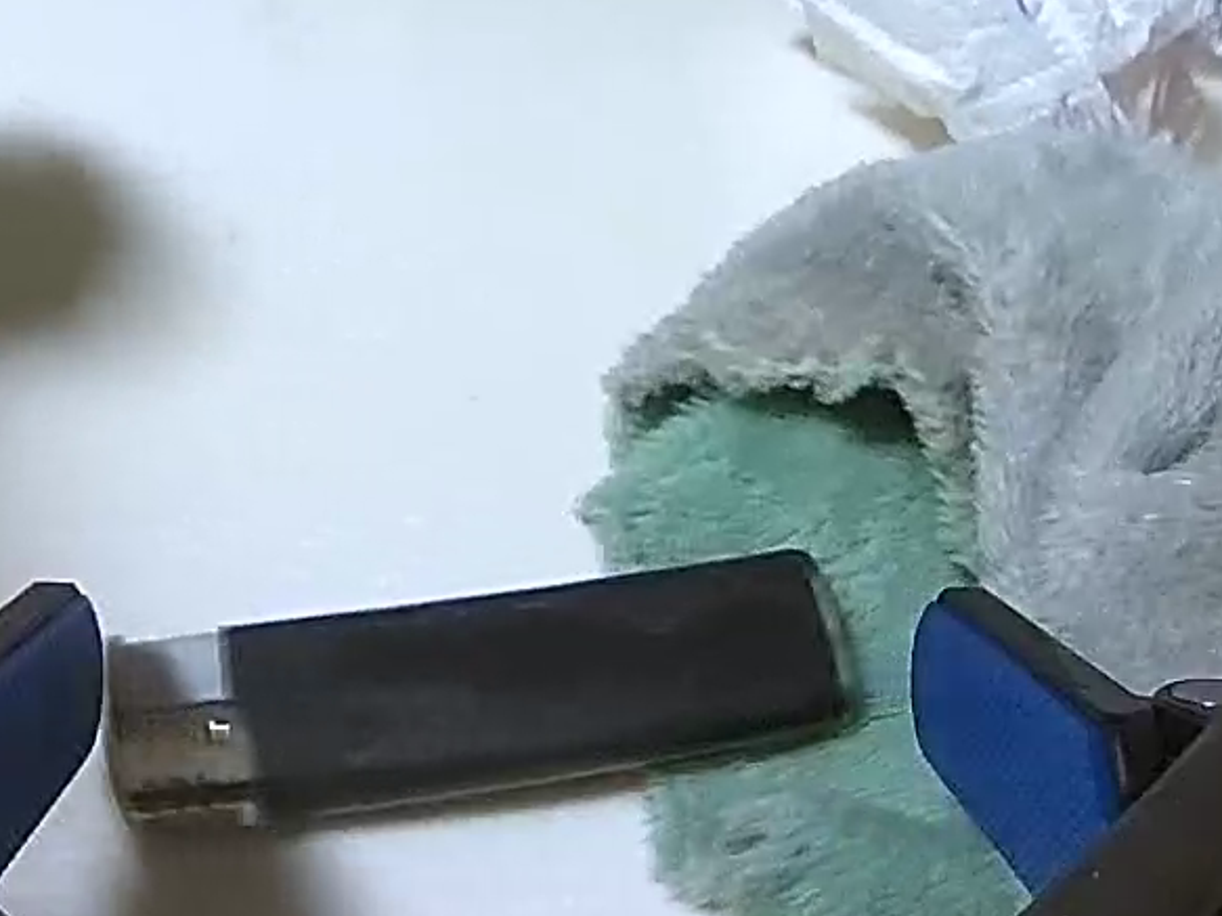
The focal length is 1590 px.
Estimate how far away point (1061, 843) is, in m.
0.101
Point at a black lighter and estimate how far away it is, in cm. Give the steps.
Position in the image: (493, 705)
Endpoints: (465, 597), (493, 799)
Span in pixels = √((493 - 465)² + (799 - 597)²) = 204 px
Actual span ≈ 2.2 cm
Depth = focal length · actual span / span in pixels = 1590 · 2.2 / 204 = 17.1 cm
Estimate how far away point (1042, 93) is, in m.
0.214
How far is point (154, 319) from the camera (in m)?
0.206
